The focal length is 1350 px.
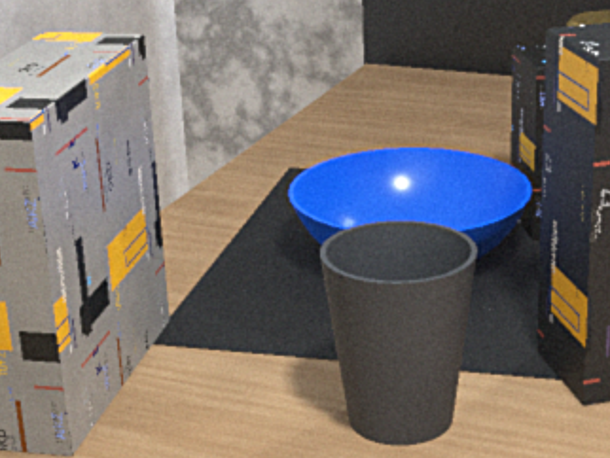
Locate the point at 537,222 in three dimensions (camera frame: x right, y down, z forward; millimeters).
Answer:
(167, -5, 969)

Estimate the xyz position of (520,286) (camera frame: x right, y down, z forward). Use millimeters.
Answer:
(145, 39, 904)

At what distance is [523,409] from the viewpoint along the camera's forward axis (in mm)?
757

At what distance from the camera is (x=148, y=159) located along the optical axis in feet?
2.703

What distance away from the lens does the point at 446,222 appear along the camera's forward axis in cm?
99.2

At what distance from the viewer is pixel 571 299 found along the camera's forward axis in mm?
752

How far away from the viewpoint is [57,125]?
69.1 centimetres

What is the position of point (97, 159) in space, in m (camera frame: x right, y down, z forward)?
(-0.113, -0.038, 0.745)

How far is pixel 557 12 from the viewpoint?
134.4cm

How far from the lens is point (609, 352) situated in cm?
74.5

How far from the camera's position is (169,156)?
5.051ft

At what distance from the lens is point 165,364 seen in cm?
82.6
